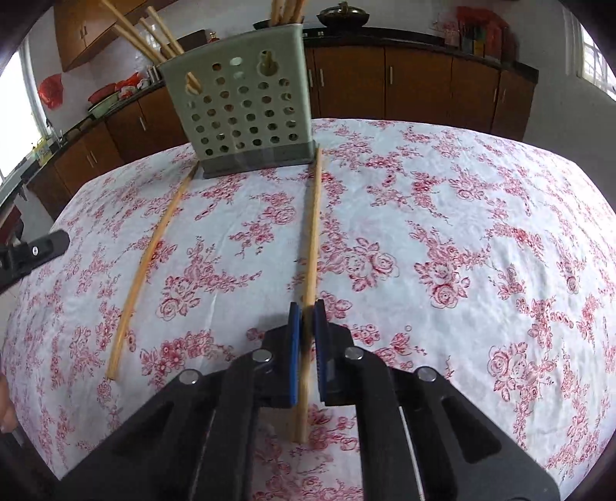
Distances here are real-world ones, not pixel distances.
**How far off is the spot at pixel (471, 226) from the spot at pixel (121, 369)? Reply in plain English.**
Best guess: 11.1 in.

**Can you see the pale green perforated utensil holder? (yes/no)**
Yes.

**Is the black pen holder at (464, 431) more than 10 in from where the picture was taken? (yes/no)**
I don't see any black pen holder in this image.

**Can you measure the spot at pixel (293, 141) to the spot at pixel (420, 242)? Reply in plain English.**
Close to 5.9 in.

